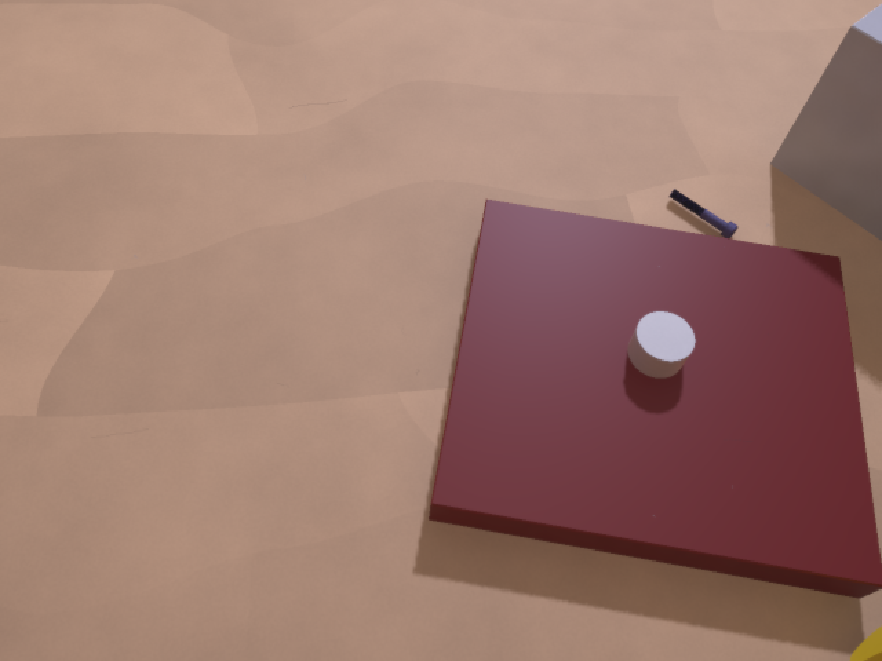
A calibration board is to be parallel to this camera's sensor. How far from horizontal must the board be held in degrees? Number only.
32
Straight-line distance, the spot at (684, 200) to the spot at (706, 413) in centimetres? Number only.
10
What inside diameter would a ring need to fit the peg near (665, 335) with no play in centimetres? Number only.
2
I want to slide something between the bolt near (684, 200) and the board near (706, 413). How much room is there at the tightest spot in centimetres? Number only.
1
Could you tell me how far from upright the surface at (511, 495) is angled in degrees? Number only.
90
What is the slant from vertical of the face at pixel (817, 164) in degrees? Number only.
0
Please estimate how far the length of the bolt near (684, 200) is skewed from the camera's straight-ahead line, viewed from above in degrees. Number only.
51
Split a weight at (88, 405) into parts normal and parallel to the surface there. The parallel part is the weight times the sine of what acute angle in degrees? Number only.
0
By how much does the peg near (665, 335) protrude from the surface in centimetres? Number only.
1
